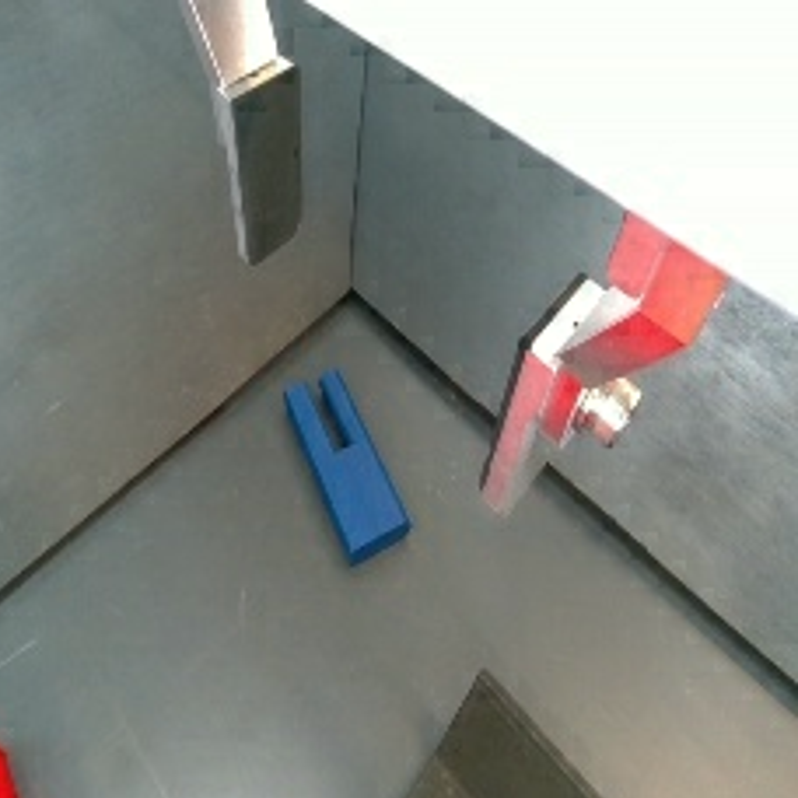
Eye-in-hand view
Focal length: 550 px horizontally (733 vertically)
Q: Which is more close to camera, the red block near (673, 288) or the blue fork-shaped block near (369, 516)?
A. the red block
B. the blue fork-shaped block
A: A
